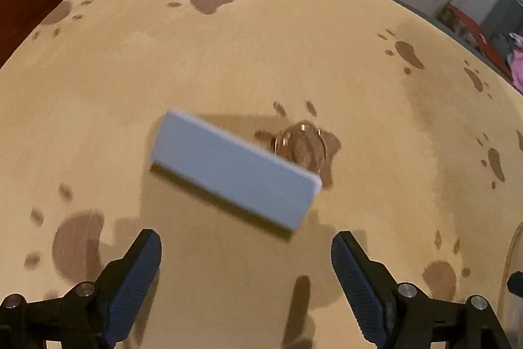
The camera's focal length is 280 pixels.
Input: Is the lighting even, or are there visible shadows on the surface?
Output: There are visible shadows
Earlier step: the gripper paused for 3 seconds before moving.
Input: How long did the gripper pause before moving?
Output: 3 seconds
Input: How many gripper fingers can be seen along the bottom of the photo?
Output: Two
Input: Tell me how far into the scene the small pale blue-white rectangular block at (238,167) sits, measured from the camera.
Output: Roughly 14.0 centimetres.
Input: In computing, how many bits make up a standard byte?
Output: Eight bits
Input: Quick check: width of the small pale blue-white rectangular block at (238,167)?
Output: Around 3.3 centimetres, I'd say.
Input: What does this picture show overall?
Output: A pale rectangular block and a thin, shiny ring-like object lie on a tan surface with brown paw prints, with a dark gripper's fingers in the foreground.
